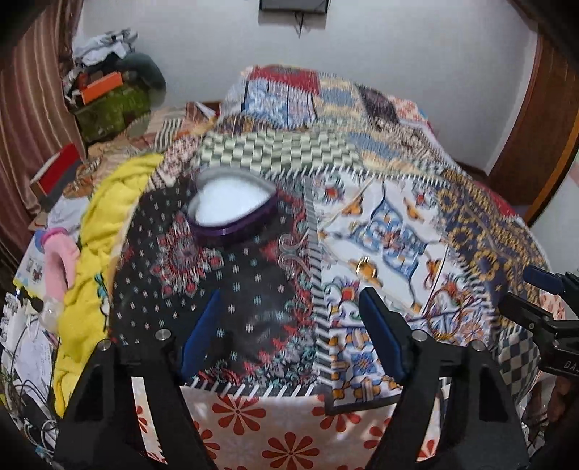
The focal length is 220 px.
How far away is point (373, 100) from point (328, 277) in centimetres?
72.1

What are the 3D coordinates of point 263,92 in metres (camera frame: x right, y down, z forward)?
(-0.076, -0.401, 0.539)

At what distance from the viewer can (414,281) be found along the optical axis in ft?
0.675

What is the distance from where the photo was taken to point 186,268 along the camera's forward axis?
21.0 cm

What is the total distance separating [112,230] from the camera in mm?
282

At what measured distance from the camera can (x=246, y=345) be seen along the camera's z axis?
152 mm

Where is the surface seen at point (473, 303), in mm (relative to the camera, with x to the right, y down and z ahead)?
(207, 80, 178)

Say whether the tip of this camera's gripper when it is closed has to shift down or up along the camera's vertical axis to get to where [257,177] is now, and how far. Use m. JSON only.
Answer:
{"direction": "up", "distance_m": 0.099}

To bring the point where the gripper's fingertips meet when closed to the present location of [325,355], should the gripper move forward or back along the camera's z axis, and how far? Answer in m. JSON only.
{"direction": "forward", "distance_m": 0.020}

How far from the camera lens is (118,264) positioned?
0.222 metres

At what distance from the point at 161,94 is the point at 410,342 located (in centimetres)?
186.7

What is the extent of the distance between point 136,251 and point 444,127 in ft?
6.797

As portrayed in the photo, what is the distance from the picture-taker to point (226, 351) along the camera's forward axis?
5.82 inches

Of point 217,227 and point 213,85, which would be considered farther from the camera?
point 213,85

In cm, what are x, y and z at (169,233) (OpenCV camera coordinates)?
(-14.3, 0.0, 23.7)

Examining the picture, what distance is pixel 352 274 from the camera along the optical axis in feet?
0.683

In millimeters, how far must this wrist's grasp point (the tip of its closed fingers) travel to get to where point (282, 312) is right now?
50

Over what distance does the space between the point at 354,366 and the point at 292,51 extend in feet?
5.109

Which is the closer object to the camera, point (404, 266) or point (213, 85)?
point (404, 266)

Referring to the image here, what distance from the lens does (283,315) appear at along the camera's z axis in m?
0.169

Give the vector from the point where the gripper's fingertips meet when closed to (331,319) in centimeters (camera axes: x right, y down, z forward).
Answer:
(3.4, 3.7, 4.1)

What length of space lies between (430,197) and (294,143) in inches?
9.02

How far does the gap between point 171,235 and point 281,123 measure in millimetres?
429

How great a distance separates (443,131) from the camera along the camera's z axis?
1398 mm

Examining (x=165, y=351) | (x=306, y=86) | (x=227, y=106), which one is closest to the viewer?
(x=165, y=351)

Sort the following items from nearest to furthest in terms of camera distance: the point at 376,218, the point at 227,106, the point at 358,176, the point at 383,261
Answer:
the point at 383,261
the point at 376,218
the point at 358,176
the point at 227,106

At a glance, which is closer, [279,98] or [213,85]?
[279,98]
